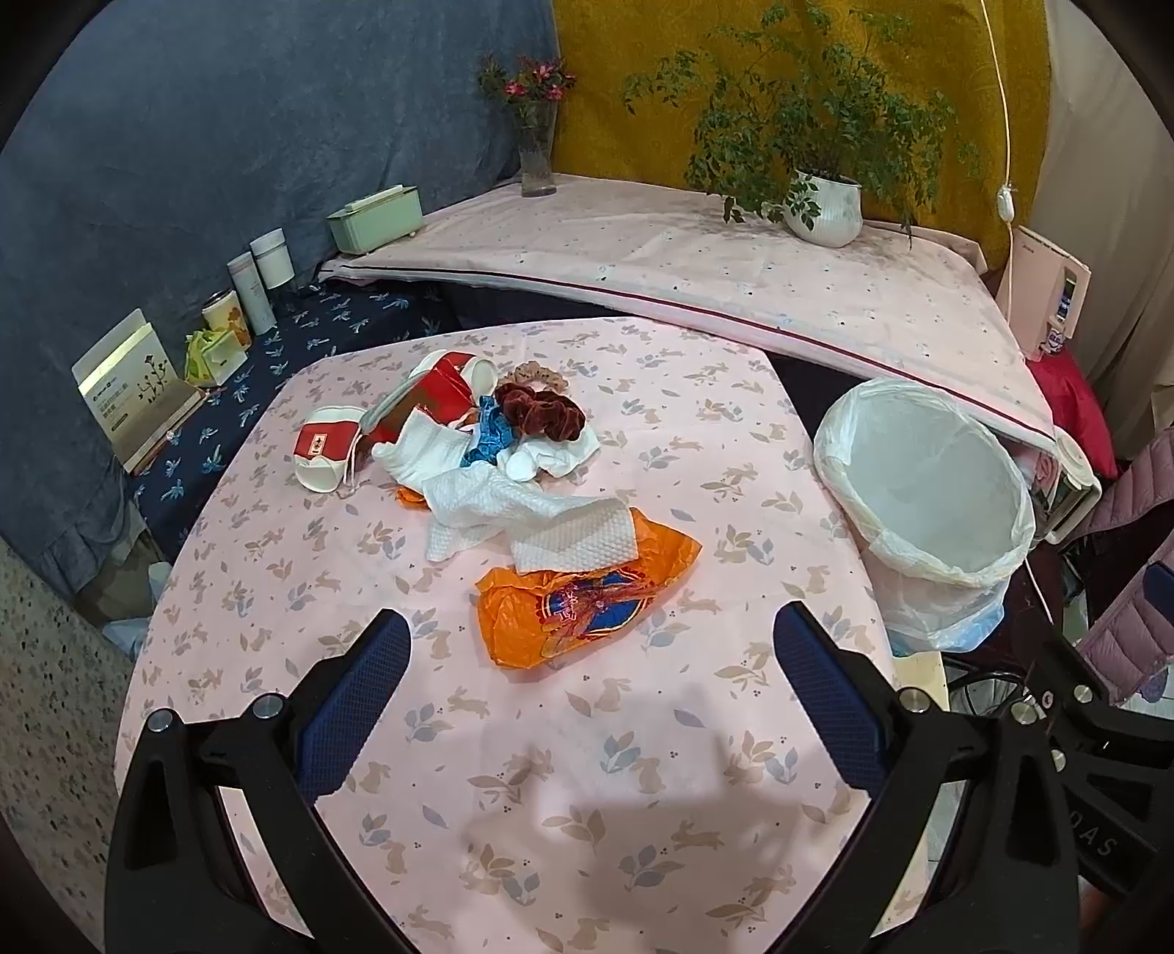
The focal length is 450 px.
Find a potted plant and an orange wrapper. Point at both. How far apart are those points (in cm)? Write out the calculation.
Potted plant: pixel (822, 206), depth ≈ 62.3 cm
Orange wrapper: pixel (584, 599), depth ≈ 29.3 cm
Difference in the image plane ≈ 70.5 cm
Depth difference = 62.3 - 29.3 = 33.0 cm
Straight-line distance = √(difference in the image plane² + depth difference²) = √(70.5² + 33.0²) = 77.8 cm
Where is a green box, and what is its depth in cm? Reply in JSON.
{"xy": [375, 217], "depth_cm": 76.5}
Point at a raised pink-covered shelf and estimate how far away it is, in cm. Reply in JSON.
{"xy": [698, 272], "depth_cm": 57.5}
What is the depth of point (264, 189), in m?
0.64
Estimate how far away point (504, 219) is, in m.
0.87
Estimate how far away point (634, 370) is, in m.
0.48
